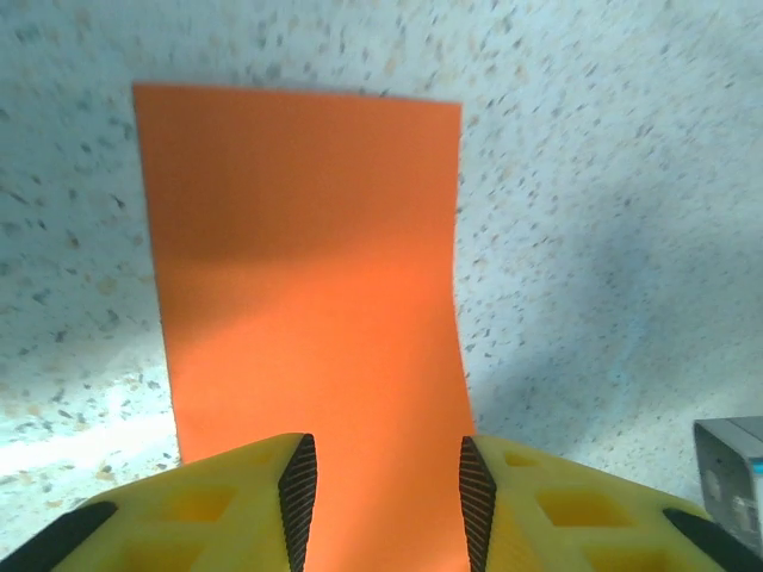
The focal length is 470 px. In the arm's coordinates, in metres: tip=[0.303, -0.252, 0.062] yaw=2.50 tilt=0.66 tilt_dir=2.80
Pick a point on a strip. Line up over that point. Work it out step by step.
Strip: pixel (304, 287)
Where the gripper would land: (280, 361)
Offset right in the image ≈ 0.008 m
Offset up in the image ≈ 0.021 m
Image right, in the arm's axes = (cos(yaw), sin(yaw)) = (cos(2.50), sin(2.50)) = (-0.801, 0.598)
Image up, in the arm's axes = (-sin(yaw), cos(yaw)) = (-0.598, -0.801)
Move = offset right × image right + offset up × image up = 0.008 × (-0.801, 0.598) + 0.021 × (-0.598, -0.801) = (-0.019, -0.012) m
Target = tip + move = (0.303, -0.252) + (-0.019, -0.012) = (0.284, -0.264) m
Length of the move = √((-0.019)² + (-0.012)²) = 0.022 m
Already lined up (within 0.02 m)? 0.022 ≥ 0.02, so no
